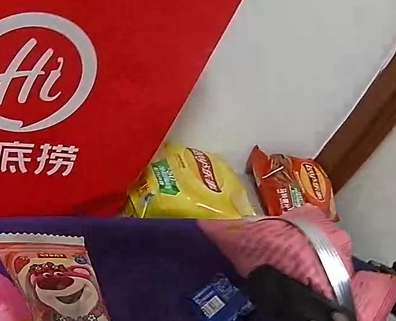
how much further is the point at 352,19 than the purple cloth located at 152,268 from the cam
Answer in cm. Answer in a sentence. Relative to the purple cloth located at 152,268, the point at 352,19 is further back by 15.0 cm.
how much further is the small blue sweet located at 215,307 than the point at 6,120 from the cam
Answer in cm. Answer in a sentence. Relative to the point at 6,120, the small blue sweet located at 215,307 is further back by 10.1 cm.
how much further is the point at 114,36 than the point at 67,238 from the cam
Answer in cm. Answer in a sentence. Relative to the point at 67,238, the point at 114,36 is further back by 7.2 cm.
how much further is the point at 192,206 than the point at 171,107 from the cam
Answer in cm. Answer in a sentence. Relative to the point at 171,107, the point at 192,206 is further back by 11.4 cm.
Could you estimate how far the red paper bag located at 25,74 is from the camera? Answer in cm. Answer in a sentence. The depth at the red paper bag located at 25,74 is 20.1 cm.
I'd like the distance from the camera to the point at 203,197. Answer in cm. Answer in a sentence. The point at 203,197 lies at roughly 40.7 cm from the camera.
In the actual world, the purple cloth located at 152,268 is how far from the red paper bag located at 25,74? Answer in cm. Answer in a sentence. As the crow flies, the purple cloth located at 152,268 to the red paper bag located at 25,74 is 20.4 cm.
